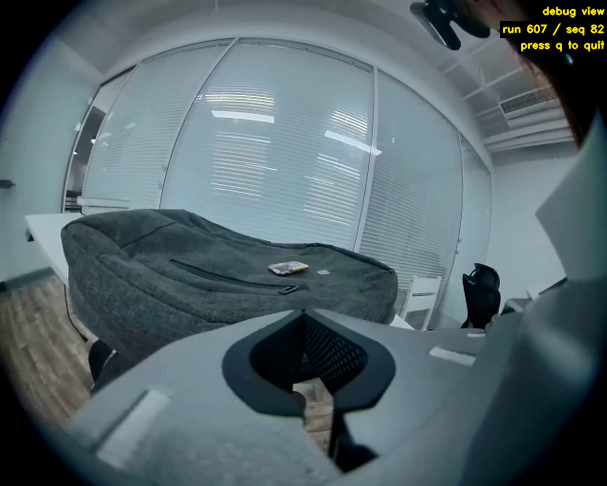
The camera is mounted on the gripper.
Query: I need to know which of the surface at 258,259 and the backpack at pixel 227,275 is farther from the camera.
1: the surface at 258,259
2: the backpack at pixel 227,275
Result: 1
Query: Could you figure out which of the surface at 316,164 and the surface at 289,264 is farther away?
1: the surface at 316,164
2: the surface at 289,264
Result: 1
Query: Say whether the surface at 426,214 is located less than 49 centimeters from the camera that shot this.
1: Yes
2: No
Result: 2
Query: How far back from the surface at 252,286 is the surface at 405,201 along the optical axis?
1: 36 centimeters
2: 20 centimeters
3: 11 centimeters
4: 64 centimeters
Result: 4
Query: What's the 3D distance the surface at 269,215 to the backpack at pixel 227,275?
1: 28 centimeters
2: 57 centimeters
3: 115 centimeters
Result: 2
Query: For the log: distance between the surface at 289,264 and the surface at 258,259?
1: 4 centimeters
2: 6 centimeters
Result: 2
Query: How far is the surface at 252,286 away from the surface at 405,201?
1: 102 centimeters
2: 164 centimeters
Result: 1
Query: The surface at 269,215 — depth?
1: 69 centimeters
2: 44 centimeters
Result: 1
